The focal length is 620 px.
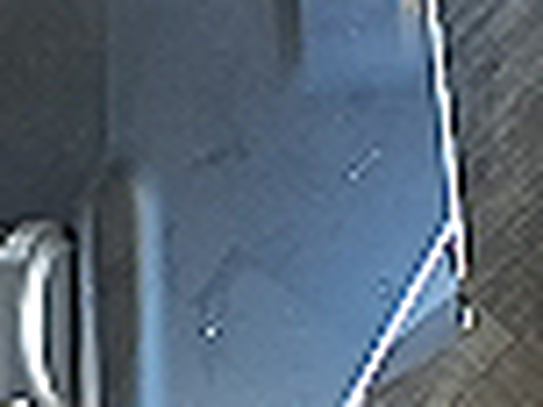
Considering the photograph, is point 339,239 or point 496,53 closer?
point 339,239

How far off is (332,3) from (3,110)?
26.0cm

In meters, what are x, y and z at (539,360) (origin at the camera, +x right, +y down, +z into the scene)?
(0.270, 0.161, 0.664)

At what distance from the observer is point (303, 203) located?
16.29 inches

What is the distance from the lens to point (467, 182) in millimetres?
680

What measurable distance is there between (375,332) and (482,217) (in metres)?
0.329

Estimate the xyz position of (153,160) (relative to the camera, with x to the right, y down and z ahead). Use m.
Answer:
(-0.083, -0.030, 0.431)

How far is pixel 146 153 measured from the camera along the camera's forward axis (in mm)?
433

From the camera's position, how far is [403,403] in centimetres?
67.8

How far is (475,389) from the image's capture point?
2.200 ft

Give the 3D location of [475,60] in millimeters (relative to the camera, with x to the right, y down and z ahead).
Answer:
(211, -150, 691)

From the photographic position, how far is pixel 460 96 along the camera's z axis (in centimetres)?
68.8

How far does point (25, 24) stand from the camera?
482 millimetres

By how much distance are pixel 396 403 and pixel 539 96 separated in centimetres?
35.2

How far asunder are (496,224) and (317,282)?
1.114ft

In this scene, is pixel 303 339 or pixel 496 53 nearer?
pixel 303 339

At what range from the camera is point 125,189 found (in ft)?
1.388

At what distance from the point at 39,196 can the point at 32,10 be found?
0.153 meters

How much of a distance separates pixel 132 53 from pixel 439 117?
0.218 meters

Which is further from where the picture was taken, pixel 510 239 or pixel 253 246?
pixel 510 239

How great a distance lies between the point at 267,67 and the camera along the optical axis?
1.427 ft
